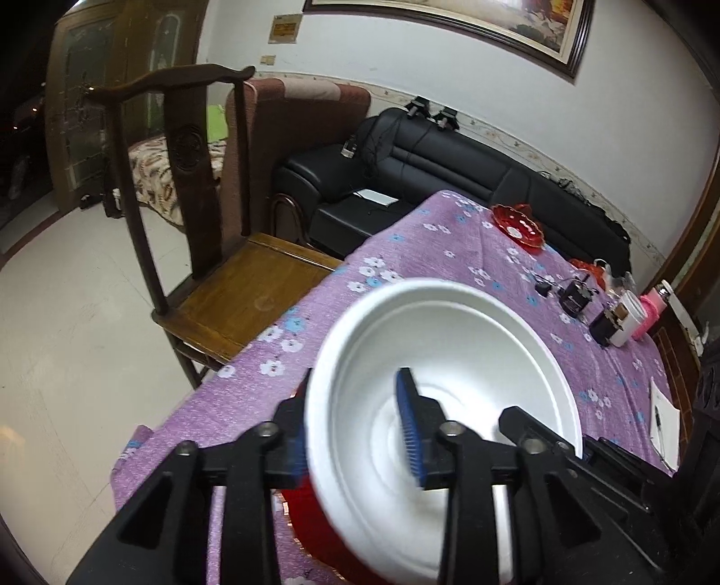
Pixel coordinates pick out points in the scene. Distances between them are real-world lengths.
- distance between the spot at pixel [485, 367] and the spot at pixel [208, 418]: 20.4 centimeters.
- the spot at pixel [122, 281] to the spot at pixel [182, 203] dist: 108.6 centimeters.
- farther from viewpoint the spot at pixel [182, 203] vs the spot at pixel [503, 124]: The spot at pixel [503, 124].
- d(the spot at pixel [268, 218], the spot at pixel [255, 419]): 135.4 centimeters.
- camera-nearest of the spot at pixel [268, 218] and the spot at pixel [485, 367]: The spot at pixel [485, 367].
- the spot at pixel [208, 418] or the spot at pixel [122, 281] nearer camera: The spot at pixel [208, 418].
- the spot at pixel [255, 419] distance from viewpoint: 19.1 centimeters.
